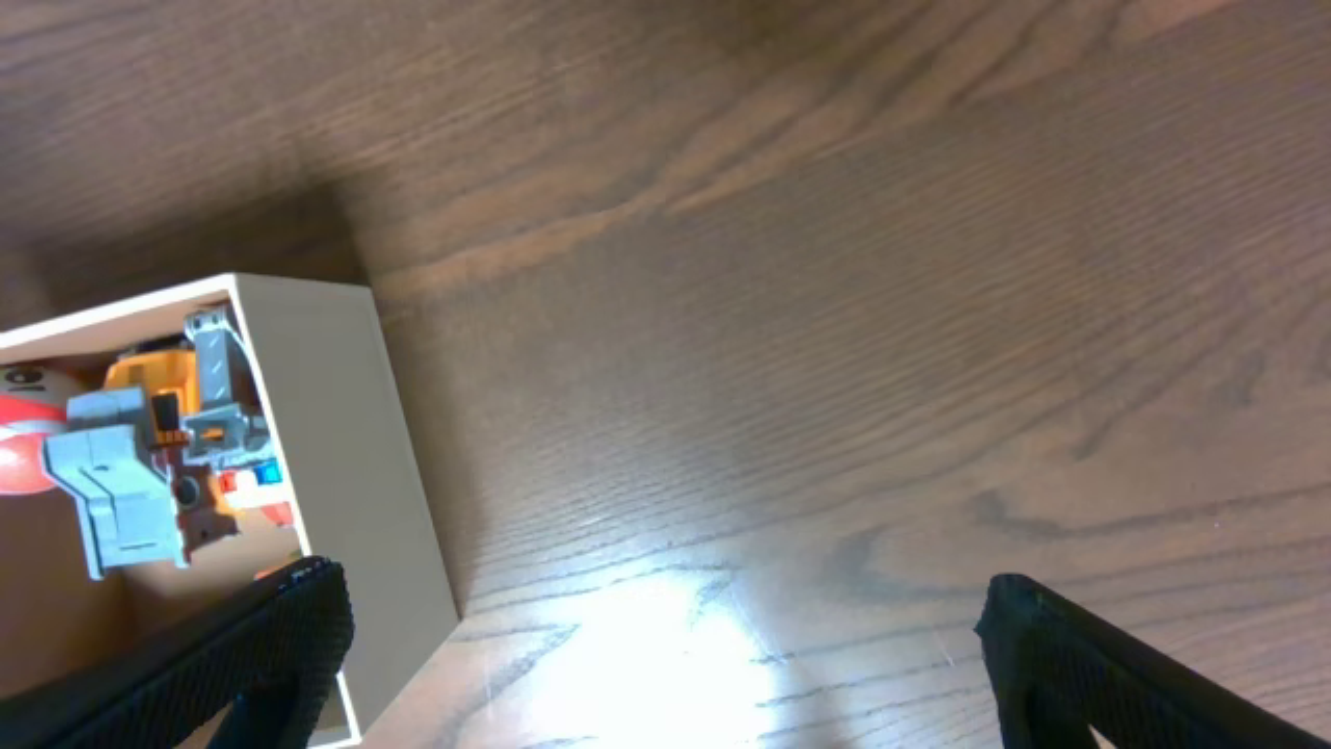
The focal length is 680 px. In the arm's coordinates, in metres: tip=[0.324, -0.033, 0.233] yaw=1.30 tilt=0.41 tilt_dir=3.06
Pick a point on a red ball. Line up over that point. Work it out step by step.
Red ball: pixel (38, 388)
Spot straight below the gripper: (701, 428)
Gap right in the picture ≈ -0.292 m
Gap up in the picture ≈ 0.022 m
Picture right, in the arm's axes = (cos(yaw), sin(yaw)) = (cos(1.30), sin(1.30)) = (0.267, 0.964)
Picture up, in the arm's axes = (-sin(yaw), cos(yaw)) = (-0.964, 0.267)
Move = gap right · picture right + gap up · picture up = -0.292 · (0.267, 0.964) + 0.022 · (-0.964, 0.267) = (-0.099, -0.276) m
Goal = tip + move = (0.324, -0.033) + (-0.099, -0.276) = (0.225, -0.309) m
Length of the move = √((-0.099)² + (-0.276)²) = 0.293 m
Lined up before the move (within 0.02 m)? 0.293 ≥ 0.02, so no
